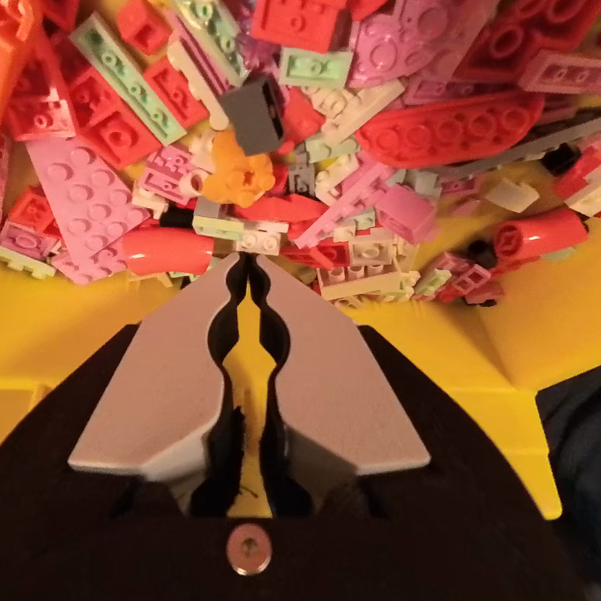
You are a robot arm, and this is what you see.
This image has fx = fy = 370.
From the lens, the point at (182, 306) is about 10.0 centimeters away.
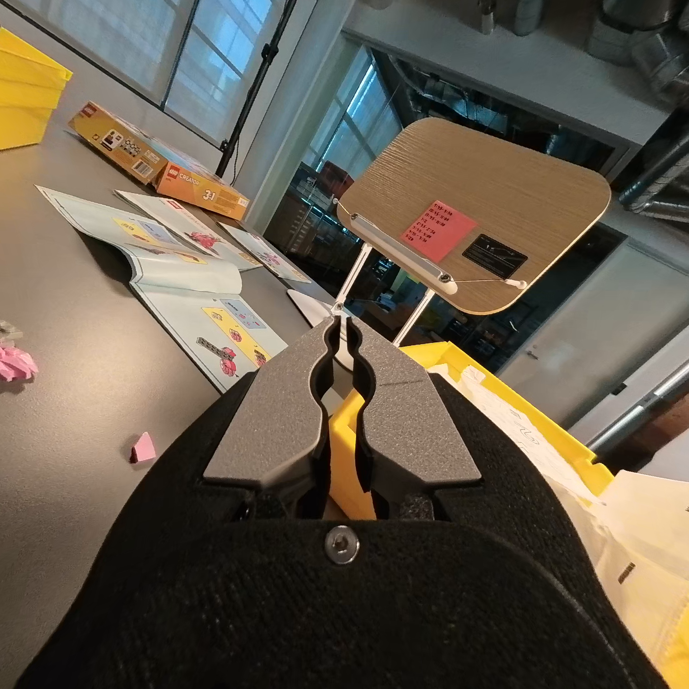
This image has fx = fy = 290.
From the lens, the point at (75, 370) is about 16.3 centimeters away.
